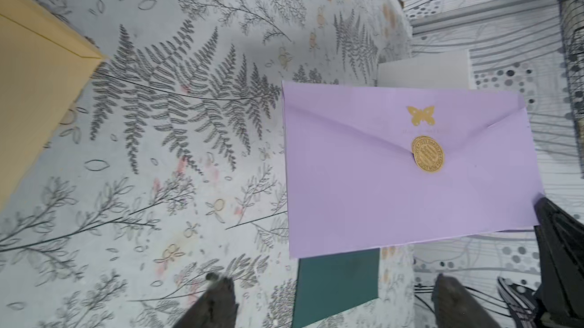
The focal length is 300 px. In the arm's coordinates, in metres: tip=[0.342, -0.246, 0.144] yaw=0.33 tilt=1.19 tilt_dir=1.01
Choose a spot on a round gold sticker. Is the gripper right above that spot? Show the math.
Round gold sticker: pixel (429, 157)
Going straight down, the gripper lands at: (96, 243)
Gap right in the image ≈ 0.154 m
Gap up in the image ≈ 0.045 m
Image right, in the arm's axes = (cos(yaw), sin(yaw)) = (cos(0.33), sin(0.33)) = (0.946, 0.324)
Image up, in the arm's axes = (-sin(yaw), cos(yaw)) = (-0.324, 0.946)
Move = gap right * image right + gap up * image up = 0.154 * (0.946, 0.324) + 0.045 * (-0.324, 0.946) = (0.131, 0.092) m
Goal = tip + move = (0.342, -0.246) + (0.131, 0.092) = (0.473, -0.154) m
Distance to move = sqrt(0.131^2 + 0.092^2) = 0.160 m
Lined up (within 0.02 m)? 0.160 >= 0.02, so no
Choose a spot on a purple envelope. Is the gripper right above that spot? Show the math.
Purple envelope: pixel (364, 199)
Going straight down, the gripper lands at: (96, 243)
Gap right in the image ≈ 0.109 m
Gap up in the image ≈ 0.016 m
Image right, in the arm's axes = (cos(yaw), sin(yaw)) = (cos(0.33), sin(0.33)) = (0.946, 0.324)
Image up, in the arm's axes = (-sin(yaw), cos(yaw)) = (-0.324, 0.946)
Move = gap right * image right + gap up * image up = 0.109 * (0.946, 0.324) + 0.016 * (-0.324, 0.946) = (0.098, 0.050) m
Goal = tip + move = (0.342, -0.246) + (0.098, 0.050) = (0.440, -0.196) m
Distance to move = sqrt(0.098^2 + 0.050^2) = 0.110 m
Lined up (within 0.02 m)? 0.110 >= 0.02, so no
